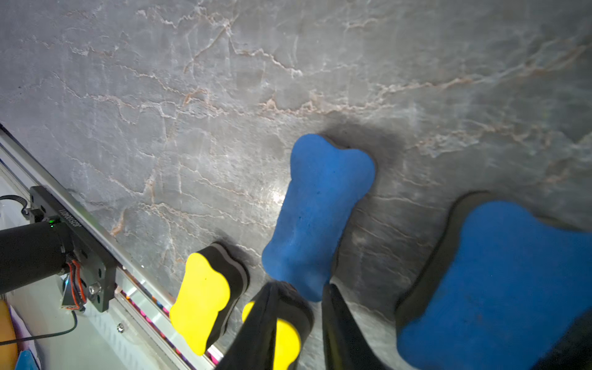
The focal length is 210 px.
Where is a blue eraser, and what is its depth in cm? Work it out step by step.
Location: (331, 174)
Edge pixels: (281, 280), (340, 149)
Size in pixels = sqrt((340 - 281)^2 + (280 - 149)^2) = 144 px
Physical size: about 6.3 cm
Distance = focal length * physical size / size in pixels = 210 * 6.3 / 144 = 9.2 cm
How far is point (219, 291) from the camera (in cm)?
12.8
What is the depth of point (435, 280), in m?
0.081
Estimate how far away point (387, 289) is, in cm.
10.3
